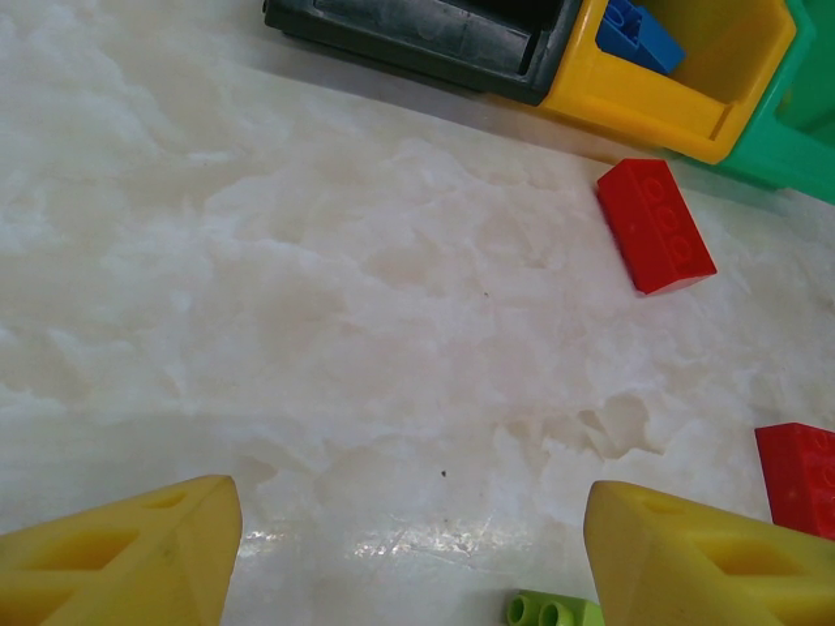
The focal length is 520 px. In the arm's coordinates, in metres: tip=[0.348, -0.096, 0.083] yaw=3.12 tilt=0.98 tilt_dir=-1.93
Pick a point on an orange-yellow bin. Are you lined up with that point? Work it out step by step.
Orange-yellow bin: at (694, 111)
Spot straight below the gripper: (307, 523)
Gap right in the picture ≈ 0.163 m
Gap up in the picture ≈ 0.193 m
Picture right, in the arm's axes = (cos(yaw), sin(yaw)) = (cos(3.12), sin(3.12)) = (-1.000, 0.022)
Picture up, in the arm's axes = (-sin(yaw), cos(yaw)) = (-0.022, -1.000)
Move = gap right × picture right + gap up × picture up = 0.163 × (-1.000, 0.022) + 0.193 × (-0.022, -1.000) = (-0.167, -0.189) m
Target = tip + move = (0.348, -0.096) + (-0.167, -0.189) = (0.181, -0.285) m
Distance to move = √((-0.167)² + (-0.189)²) = 0.252 m
Lined up (within 0.02 m)? 0.252 ≥ 0.02, so no
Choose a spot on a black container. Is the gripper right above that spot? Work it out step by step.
Black container: at (497, 46)
Spot straight below the gripper: (307, 523)
Gap right in the picture ≈ 0.047 m
Gap up in the picture ≈ 0.178 m
Picture right, in the arm's axes = (cos(yaw), sin(yaw)) = (cos(3.12), sin(3.12)) = (-1.000, 0.022)
Picture up, in the arm's axes = (-sin(yaw), cos(yaw)) = (-0.022, -1.000)
Move = gap right × picture right + gap up × picture up = 0.047 × (-1.000, 0.022) + 0.178 × (-0.022, -1.000) = (-0.051, -0.177) m
Target = tip + move = (0.348, -0.096) + (-0.051, -0.177) = (0.297, -0.273) m
Distance to move = √((-0.051)² + (-0.177)²) = 0.184 m
Lined up (within 0.02 m)? 0.184 ≥ 0.02, so no
